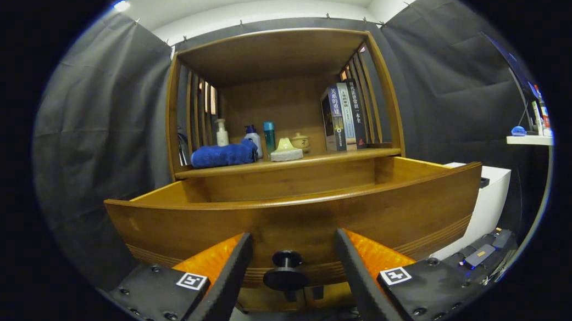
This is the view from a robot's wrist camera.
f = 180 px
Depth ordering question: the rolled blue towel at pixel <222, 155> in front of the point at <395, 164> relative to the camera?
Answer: No
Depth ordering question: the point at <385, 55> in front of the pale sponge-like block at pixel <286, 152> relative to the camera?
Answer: No
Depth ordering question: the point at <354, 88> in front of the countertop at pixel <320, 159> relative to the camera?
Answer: No
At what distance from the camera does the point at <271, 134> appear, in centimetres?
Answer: 64.0 centimetres
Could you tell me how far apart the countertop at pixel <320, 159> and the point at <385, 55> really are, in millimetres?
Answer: 1460 millimetres
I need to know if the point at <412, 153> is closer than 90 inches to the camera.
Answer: Yes
